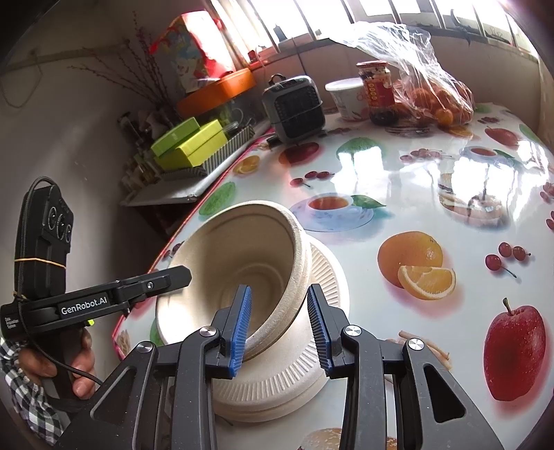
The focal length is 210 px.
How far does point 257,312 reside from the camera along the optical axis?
6.22 inches

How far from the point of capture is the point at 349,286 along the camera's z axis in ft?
0.57

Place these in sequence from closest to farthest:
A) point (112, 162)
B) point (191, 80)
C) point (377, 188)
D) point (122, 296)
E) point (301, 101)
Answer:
point (122, 296)
point (377, 188)
point (301, 101)
point (191, 80)
point (112, 162)

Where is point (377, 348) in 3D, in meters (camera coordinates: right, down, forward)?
(0.038, 0.042, 0.065)

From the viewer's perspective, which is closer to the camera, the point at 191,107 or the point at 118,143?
the point at 191,107

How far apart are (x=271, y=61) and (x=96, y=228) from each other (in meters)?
1.06

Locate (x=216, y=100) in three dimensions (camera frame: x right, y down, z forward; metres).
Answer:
(-0.190, -0.427, 0.562)

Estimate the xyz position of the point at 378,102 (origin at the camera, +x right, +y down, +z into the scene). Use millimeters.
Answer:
(196, -255, 317)

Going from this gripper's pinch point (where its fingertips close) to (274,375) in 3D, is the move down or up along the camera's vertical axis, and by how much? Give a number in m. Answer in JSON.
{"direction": "down", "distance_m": 0.055}

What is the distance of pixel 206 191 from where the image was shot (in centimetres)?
52.0

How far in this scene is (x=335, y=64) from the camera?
0.48m

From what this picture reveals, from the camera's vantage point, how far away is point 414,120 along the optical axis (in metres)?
0.32

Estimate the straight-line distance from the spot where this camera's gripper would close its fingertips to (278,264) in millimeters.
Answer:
37

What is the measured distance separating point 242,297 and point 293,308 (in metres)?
0.03

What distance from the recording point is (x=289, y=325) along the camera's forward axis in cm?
10.0

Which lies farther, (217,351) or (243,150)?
(243,150)

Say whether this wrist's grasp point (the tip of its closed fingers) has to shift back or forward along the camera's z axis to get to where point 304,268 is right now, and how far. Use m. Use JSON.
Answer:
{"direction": "back", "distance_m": 0.019}

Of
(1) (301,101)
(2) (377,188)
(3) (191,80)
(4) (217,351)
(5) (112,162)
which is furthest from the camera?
(5) (112,162)

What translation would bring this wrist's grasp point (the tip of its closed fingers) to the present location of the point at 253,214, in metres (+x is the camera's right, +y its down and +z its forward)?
(-0.020, -0.053, 0.042)

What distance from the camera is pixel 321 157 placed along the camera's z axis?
1.118ft

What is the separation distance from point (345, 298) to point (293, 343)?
4.8 cm

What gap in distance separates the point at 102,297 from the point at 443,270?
250 mm

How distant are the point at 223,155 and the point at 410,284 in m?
0.53

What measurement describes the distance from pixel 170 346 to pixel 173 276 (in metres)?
0.08

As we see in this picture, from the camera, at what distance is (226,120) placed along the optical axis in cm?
61.1

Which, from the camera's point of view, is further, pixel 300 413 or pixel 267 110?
pixel 267 110

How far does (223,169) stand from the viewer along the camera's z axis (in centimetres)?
54.4
